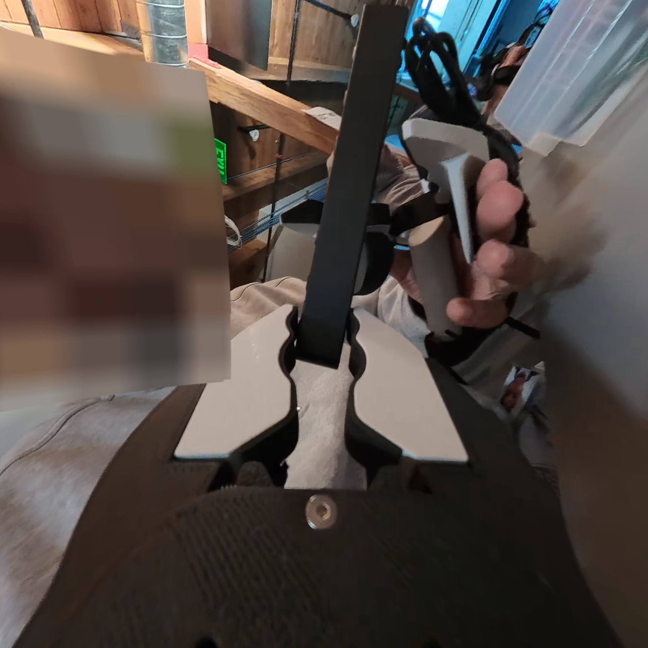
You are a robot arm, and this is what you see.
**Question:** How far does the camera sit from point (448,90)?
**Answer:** 20.0 cm

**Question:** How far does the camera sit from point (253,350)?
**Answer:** 9.7 cm

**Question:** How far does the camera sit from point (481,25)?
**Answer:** 428.6 cm

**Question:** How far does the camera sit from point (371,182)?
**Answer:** 11.7 cm

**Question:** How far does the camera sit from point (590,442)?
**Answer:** 11.3 cm

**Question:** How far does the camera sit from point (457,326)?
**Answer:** 19.2 cm

